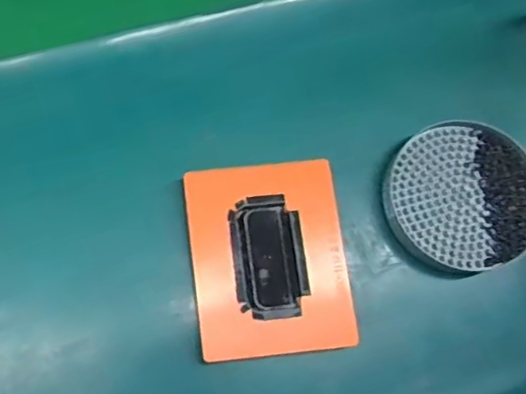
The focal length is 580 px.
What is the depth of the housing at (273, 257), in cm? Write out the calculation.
Edge pixels: (261, 196), (276, 319)
Actual span ≈ 9.1 cm
Span in pixels = sqrt((276 - 261)^2 + (319 - 196)^2) = 124 px
Distance from the camera = focal length * actual span / span in pixels = 580 * 9.1 / 124 = 42.6 cm
